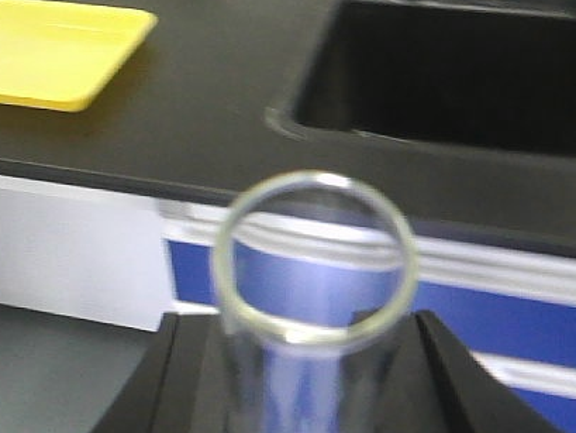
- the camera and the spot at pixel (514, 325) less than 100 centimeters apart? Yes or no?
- Yes
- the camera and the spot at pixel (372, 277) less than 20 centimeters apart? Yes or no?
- Yes
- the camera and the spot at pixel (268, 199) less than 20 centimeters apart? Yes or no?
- Yes
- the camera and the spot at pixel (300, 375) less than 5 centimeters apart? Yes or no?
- No
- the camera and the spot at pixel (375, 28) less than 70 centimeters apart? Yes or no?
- No
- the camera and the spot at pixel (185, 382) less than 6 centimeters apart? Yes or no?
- No
